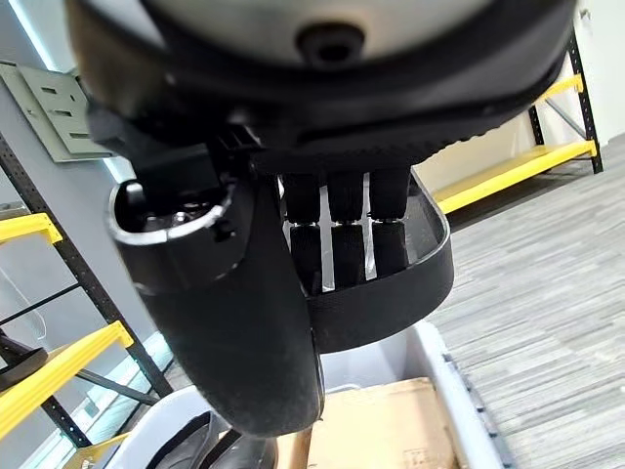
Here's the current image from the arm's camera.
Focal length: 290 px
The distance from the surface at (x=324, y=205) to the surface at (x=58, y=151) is 249.1 cm.
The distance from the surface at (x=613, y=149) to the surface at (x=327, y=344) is 261.7 cm.
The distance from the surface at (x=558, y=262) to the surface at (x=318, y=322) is 136.4 cm.
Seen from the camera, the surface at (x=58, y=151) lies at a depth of 189.3 cm.
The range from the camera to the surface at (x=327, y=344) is 9.7 cm.
